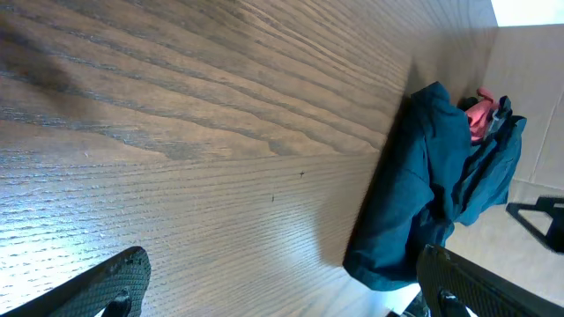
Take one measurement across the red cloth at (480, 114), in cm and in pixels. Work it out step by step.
True size ~ 5.2 cm
Endpoints: (468, 109), (489, 119)
Apparent size = sqrt((489 - 468)**2 + (119 - 109)**2) = 23 px
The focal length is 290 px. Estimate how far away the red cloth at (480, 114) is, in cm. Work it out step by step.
Distance = focal length * true size / apparent size = 290 * 5.2 / 23 = 65.6 cm
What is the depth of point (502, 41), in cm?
78.8
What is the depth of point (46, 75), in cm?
11.2
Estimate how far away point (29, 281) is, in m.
0.124
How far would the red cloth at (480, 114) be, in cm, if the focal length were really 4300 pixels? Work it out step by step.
Distance = focal length * true size / apparent size = 4300 * 5.2 / 23 = 972.2 cm
